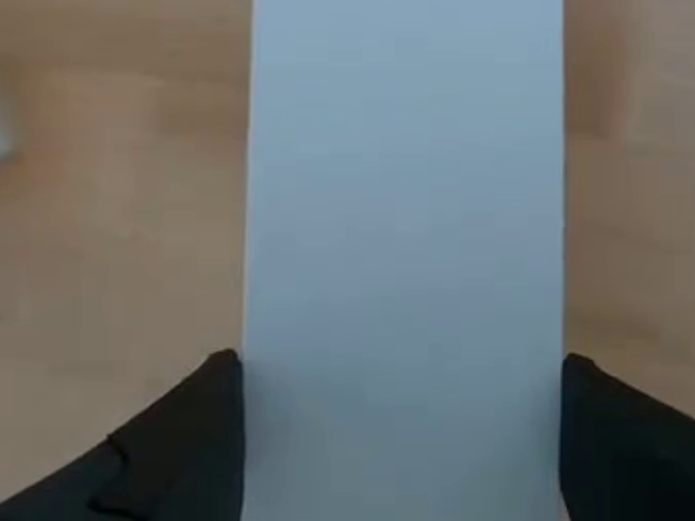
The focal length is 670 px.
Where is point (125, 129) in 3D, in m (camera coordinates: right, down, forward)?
(-0.063, -0.037, 0.190)

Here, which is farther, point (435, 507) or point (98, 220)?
point (98, 220)

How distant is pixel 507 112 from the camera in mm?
102

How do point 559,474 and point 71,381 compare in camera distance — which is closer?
point 559,474

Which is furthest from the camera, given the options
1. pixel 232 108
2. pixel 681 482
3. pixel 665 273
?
pixel 232 108

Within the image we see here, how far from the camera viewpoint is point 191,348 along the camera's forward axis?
0.587 feet

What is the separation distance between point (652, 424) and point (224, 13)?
0.15 m

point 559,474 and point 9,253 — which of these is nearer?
point 559,474

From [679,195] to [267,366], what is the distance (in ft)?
0.33

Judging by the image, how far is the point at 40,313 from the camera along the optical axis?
19.5 cm

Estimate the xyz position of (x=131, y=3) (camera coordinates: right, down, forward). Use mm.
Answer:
(-62, -74, 192)

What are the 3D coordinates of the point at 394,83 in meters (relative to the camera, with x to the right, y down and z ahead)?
(0.007, -0.027, 0.103)

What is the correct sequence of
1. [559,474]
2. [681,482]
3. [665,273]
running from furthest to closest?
[665,273] > [559,474] > [681,482]

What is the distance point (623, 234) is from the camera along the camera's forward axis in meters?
0.15

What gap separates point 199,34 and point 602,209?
0.12 meters

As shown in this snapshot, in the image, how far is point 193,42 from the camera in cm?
18.5

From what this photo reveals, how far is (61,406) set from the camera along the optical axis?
0.19 metres

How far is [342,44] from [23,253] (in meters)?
0.14

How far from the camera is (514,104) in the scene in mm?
102

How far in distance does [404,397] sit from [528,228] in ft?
0.10

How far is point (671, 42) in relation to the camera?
0.487 feet

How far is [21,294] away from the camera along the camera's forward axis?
0.20 meters

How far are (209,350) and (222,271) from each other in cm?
2.1
